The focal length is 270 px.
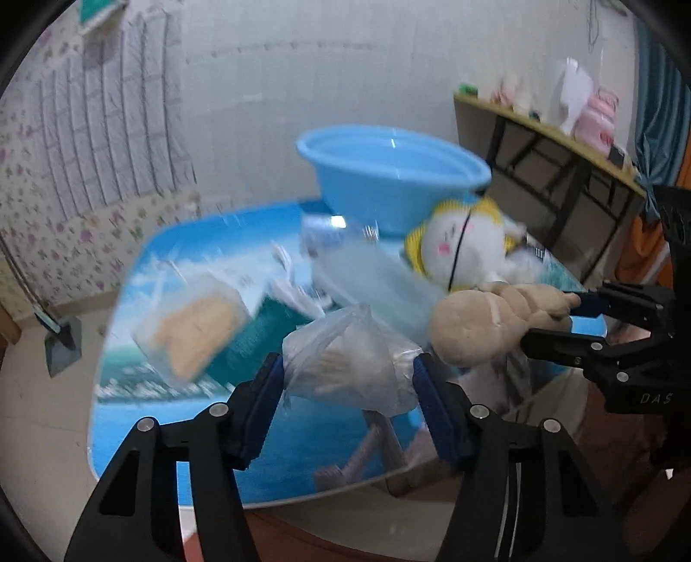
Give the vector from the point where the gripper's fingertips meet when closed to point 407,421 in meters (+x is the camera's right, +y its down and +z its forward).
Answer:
(0.041, 0.054, 0.029)

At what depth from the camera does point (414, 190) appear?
0.250 m

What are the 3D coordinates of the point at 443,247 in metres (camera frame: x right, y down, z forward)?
(0.084, -0.037, 0.218)

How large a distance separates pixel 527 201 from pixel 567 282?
4.217ft

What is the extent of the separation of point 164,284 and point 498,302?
0.304 meters

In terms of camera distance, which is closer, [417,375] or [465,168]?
[417,375]

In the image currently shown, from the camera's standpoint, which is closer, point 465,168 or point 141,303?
point 141,303

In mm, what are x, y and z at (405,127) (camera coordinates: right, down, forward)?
(201, -553, 774)

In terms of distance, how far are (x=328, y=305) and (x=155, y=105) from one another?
0.792 m

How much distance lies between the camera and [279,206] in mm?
362

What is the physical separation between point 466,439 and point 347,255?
18.1 centimetres

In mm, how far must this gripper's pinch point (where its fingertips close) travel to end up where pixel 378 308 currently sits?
66

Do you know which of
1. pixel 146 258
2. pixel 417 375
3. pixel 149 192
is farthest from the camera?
pixel 149 192

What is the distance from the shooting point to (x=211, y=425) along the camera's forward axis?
6.2cm

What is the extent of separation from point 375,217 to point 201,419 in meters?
0.267

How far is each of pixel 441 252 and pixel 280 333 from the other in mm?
150

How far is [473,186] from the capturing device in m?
0.244

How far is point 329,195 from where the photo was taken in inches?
12.25

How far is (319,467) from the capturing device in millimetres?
135

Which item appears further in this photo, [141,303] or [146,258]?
[146,258]

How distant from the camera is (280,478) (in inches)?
5.01

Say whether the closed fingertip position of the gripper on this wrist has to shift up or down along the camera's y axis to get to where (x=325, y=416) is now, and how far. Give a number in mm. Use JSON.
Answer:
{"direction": "down", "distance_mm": 49}

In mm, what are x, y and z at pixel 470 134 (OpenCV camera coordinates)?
(492, -613, 840)

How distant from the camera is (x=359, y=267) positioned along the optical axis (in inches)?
8.36

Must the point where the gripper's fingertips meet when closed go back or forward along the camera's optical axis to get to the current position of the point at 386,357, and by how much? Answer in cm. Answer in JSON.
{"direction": "back", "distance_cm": 2.3}

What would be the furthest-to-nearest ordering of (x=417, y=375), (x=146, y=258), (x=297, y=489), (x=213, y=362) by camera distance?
1. (x=146, y=258)
2. (x=213, y=362)
3. (x=297, y=489)
4. (x=417, y=375)

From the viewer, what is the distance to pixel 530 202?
1225mm
